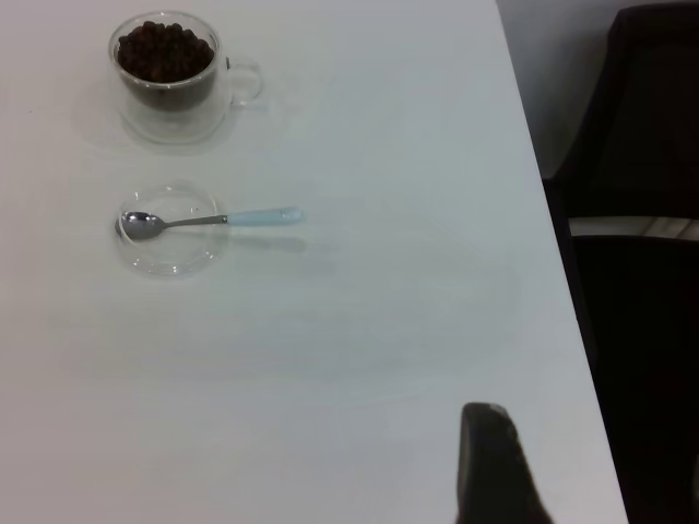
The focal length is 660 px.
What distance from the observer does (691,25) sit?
703 mm

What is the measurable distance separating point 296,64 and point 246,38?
0.058 metres

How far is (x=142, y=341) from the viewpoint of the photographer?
48.8cm

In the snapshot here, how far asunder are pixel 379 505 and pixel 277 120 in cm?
34.6

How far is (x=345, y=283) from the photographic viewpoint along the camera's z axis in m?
0.529

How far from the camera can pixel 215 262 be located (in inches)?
20.77

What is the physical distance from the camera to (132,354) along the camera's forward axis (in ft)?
1.581

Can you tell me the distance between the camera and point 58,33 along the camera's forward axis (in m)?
0.631

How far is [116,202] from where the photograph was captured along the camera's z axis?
54.5 centimetres

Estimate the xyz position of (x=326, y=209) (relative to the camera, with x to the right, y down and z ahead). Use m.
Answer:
(-0.015, -0.050, 0.564)

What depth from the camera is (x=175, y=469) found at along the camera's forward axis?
0.444 meters

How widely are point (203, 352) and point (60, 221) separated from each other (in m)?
0.162

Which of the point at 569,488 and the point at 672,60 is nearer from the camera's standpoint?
the point at 569,488

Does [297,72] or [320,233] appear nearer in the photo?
[320,233]

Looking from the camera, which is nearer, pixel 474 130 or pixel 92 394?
pixel 92 394

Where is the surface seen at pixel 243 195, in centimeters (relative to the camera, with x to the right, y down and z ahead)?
(-8.5, -6.1, 56.3)

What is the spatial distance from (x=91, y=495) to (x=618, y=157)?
725 millimetres

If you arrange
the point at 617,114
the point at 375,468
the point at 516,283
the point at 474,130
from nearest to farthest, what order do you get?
the point at 375,468 < the point at 516,283 < the point at 474,130 < the point at 617,114

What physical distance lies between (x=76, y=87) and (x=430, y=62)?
33.4 centimetres

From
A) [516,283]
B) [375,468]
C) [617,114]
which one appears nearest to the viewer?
[375,468]

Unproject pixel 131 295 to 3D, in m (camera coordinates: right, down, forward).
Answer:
(-0.161, 0.021, 0.505)

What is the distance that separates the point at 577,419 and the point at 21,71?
1.820ft

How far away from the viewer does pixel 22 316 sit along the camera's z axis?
48.7 cm
